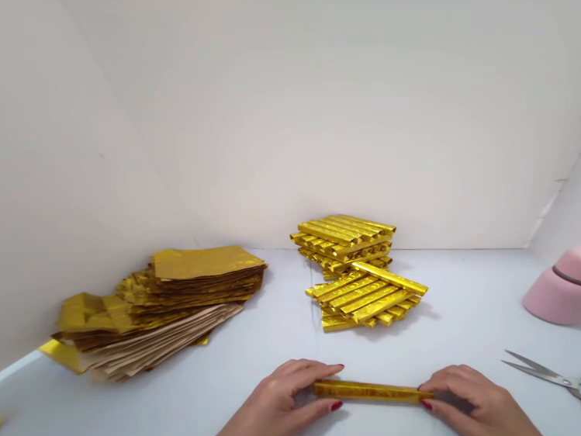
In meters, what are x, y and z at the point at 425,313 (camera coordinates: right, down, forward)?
(0.225, 0.214, 0.348)

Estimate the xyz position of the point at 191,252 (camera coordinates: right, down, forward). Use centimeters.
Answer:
(-19.9, 9.9, 54.9)

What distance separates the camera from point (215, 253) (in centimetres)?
54.5

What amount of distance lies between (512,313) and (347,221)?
36.4 cm

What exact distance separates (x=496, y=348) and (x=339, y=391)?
0.237 meters

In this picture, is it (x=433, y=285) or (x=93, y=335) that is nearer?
(x=93, y=335)

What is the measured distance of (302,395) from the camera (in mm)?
252

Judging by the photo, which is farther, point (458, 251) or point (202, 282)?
point (458, 251)

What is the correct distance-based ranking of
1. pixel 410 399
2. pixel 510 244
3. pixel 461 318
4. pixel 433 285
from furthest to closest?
pixel 510 244 > pixel 433 285 > pixel 461 318 > pixel 410 399

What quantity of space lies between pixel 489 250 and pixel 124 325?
29.00 inches

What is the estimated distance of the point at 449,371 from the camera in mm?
211

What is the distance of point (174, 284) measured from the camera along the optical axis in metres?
0.418

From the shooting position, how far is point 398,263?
1.657 ft

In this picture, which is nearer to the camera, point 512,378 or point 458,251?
point 512,378

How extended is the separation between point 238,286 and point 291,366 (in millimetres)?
217

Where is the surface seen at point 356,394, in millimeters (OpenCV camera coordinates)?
(72, 265, 234)

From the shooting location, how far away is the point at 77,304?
407 mm

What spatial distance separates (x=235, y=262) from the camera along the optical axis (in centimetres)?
49.4

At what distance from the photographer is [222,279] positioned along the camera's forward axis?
44.8 cm

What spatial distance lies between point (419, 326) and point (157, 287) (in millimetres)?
422

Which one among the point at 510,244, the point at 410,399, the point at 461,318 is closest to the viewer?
the point at 410,399

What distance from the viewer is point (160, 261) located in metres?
0.500

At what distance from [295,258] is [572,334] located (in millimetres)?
521
